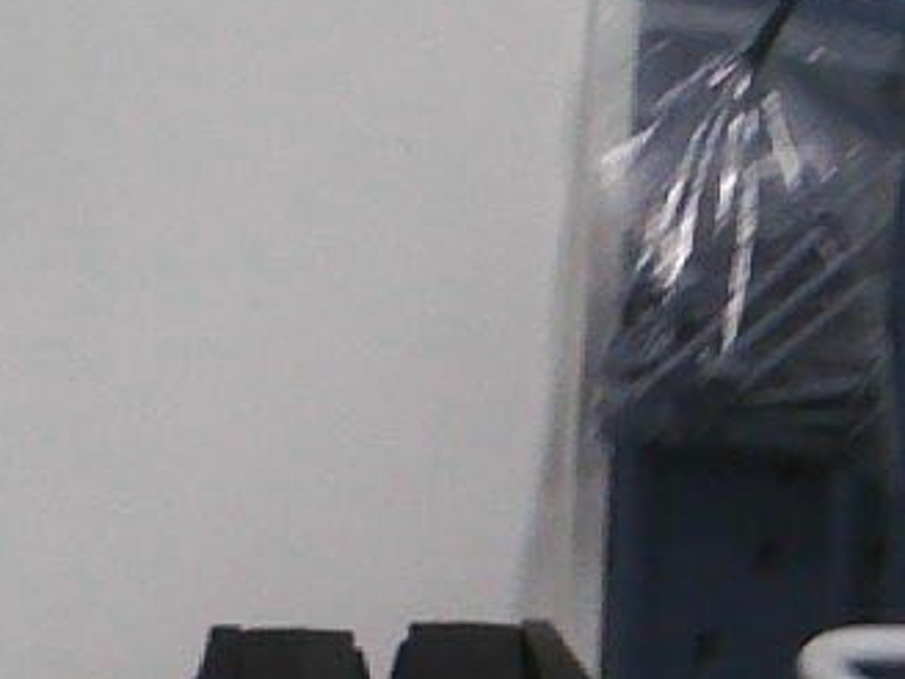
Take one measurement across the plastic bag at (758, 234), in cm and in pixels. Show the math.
Real span ≈ 23.2 cm
Endpoints: (735, 451), (779, 45)
Apparent span = √((779 - 735)² + (451 - 45)²) = 408 px
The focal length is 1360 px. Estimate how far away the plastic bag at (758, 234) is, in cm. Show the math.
Distance = focal length · real span / apparent span = 1360 · 23.2 / 408 = 77.3 cm
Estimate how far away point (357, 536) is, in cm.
80.5
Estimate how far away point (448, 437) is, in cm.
80.9
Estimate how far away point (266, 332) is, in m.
0.78
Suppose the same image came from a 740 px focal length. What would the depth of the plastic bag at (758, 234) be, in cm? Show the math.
Distance = focal length · real span / apparent span = 740 · 23.2 / 408 = 42.1 cm
